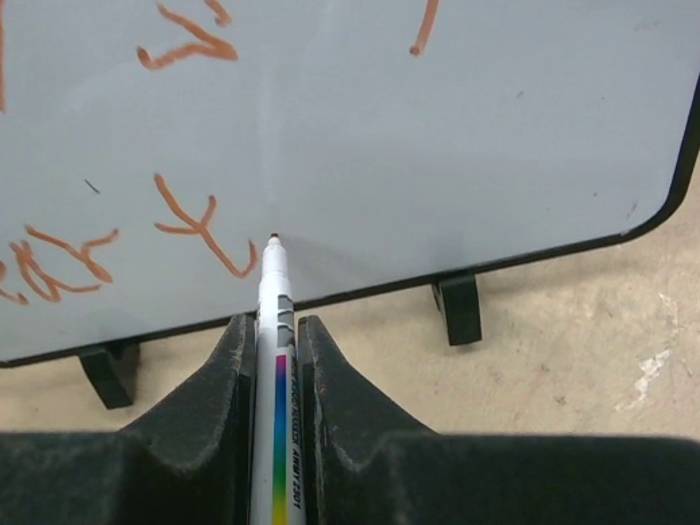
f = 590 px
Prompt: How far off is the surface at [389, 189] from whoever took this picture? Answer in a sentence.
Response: Judging by eye, the surface at [389, 189] is 19.5 centimeters from the camera.

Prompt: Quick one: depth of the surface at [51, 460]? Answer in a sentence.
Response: The surface at [51, 460] is at a depth of 3.5 centimeters.

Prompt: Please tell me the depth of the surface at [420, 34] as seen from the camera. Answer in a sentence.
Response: From the viewpoint of this photo, the surface at [420, 34] is 15.7 centimeters away.

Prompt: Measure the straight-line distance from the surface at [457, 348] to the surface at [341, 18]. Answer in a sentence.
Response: The vector from the surface at [457, 348] to the surface at [341, 18] has a length of 14.0 centimeters.

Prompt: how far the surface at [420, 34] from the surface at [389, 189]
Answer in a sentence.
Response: Measured point to point, the surface at [420, 34] and the surface at [389, 189] are 5.3 centimeters apart.

